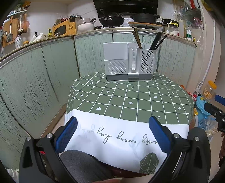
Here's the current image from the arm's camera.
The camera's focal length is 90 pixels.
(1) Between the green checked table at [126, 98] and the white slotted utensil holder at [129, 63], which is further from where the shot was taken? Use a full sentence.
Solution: Of the white slotted utensil holder at [129, 63] and the green checked table at [126, 98], the more remote from the camera is the white slotted utensil holder.
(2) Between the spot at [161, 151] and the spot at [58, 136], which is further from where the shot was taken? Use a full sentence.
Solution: Of the spot at [58, 136] and the spot at [161, 151], the more remote from the camera is the spot at [161, 151].
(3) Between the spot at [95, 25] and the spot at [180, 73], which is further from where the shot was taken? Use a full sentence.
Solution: Of the spot at [180, 73] and the spot at [95, 25], the more remote from the camera is the spot at [95, 25].
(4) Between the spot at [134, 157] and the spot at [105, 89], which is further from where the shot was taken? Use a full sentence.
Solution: Of the spot at [105, 89] and the spot at [134, 157], the more remote from the camera is the spot at [105, 89].
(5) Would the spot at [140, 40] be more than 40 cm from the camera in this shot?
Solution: yes
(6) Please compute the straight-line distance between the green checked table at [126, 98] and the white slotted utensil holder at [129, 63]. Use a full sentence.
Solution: In the real scene, the green checked table at [126, 98] and the white slotted utensil holder at [129, 63] are separated by 16.3 cm, point to point.
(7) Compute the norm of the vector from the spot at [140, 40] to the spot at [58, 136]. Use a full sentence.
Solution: The 3D distance between the spot at [140, 40] and the spot at [58, 136] comes to 84.4 cm.
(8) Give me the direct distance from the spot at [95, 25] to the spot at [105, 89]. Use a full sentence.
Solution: The distance from the spot at [95, 25] to the spot at [105, 89] is 134.2 cm.
